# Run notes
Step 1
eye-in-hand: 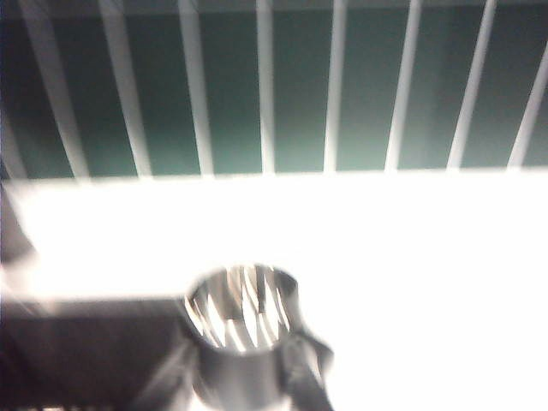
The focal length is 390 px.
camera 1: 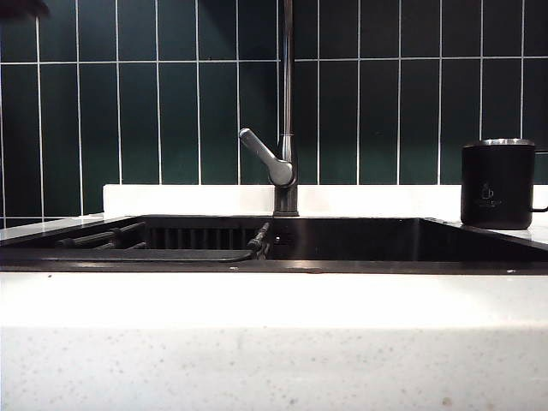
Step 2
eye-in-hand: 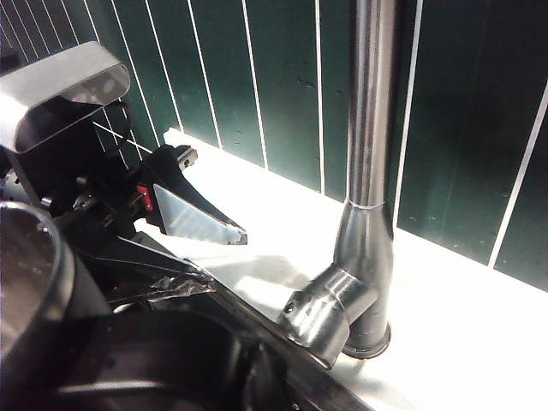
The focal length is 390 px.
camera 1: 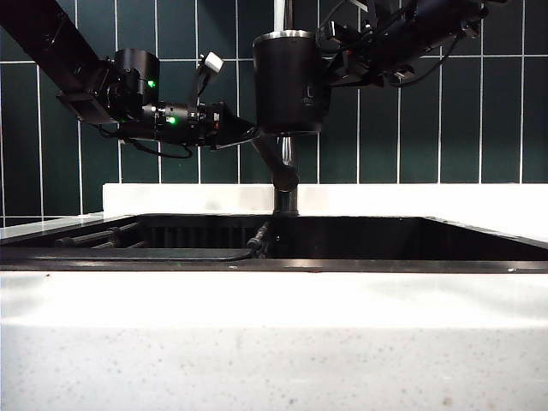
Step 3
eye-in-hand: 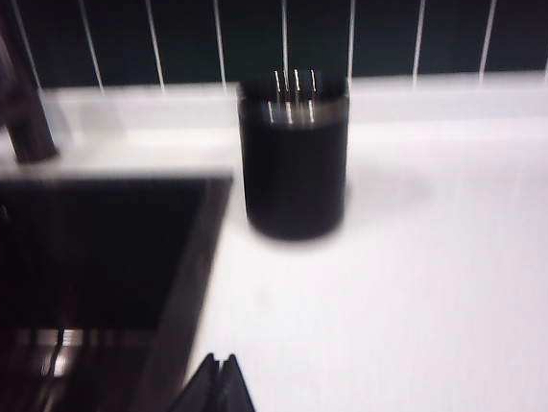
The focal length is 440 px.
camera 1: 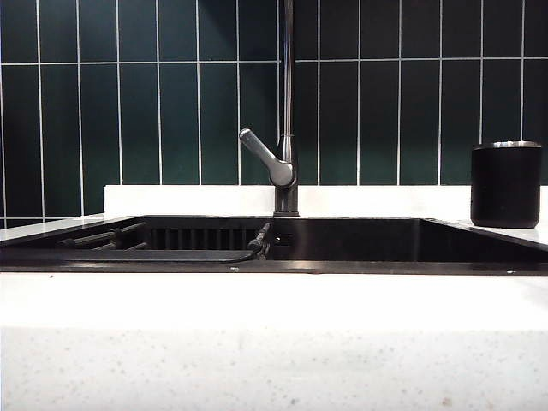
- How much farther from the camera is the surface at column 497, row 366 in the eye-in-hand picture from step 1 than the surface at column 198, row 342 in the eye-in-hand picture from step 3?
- 60 mm
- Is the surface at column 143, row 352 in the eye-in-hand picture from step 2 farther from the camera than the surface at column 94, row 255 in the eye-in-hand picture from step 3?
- No
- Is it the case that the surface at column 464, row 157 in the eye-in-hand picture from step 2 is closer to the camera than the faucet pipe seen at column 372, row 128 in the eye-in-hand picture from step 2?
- No
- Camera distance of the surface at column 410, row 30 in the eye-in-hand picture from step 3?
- 504 mm
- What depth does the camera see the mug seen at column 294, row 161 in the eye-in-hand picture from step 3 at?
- 311 mm
